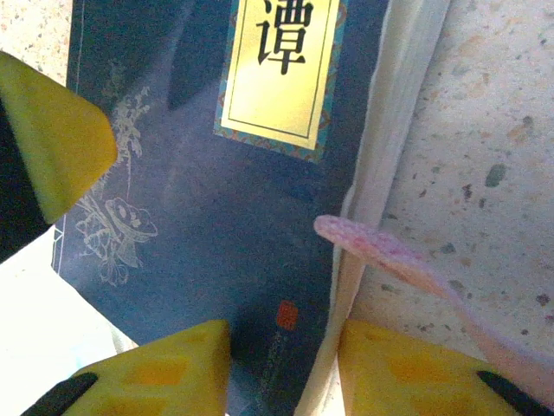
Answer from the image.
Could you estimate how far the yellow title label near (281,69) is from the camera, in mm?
83 millimeters

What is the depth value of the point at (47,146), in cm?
7.1 centimeters

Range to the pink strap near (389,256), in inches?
3.4 inches

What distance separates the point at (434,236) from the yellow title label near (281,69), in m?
0.056 meters

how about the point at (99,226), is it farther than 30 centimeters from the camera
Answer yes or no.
no

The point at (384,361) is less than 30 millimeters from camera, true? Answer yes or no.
no

